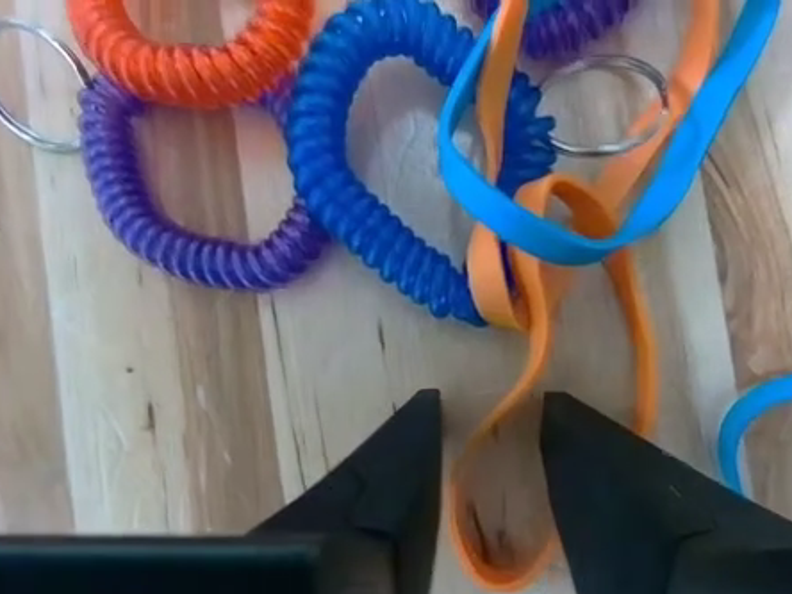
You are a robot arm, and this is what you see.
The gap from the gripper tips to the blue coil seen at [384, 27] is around seven centimetres.
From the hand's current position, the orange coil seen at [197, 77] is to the left.
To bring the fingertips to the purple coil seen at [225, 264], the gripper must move five centimetres to the left, three centimetres up and zero centimetres back.
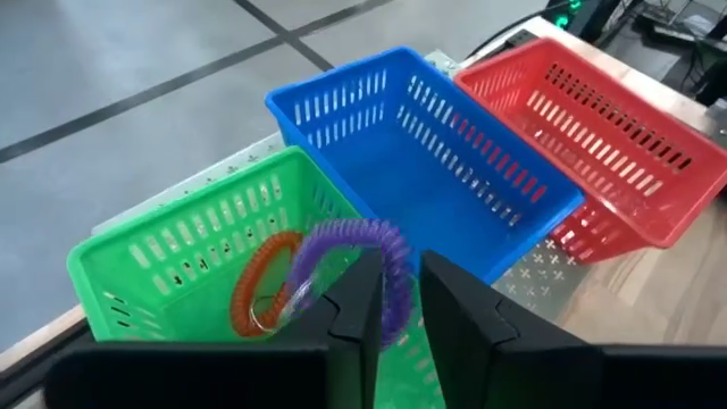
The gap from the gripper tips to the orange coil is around twelve centimetres.
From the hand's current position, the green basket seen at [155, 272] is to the left.
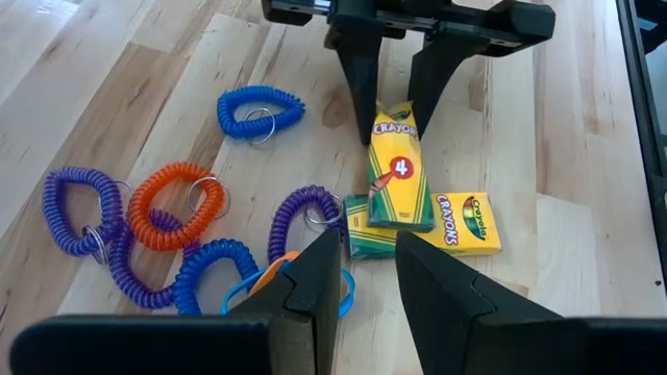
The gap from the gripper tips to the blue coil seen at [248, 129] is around fourteen centimetres.
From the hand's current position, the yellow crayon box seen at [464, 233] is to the right.
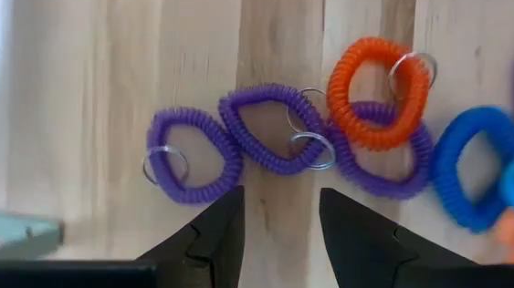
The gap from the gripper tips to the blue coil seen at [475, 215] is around ten centimetres.
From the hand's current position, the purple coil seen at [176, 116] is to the left.
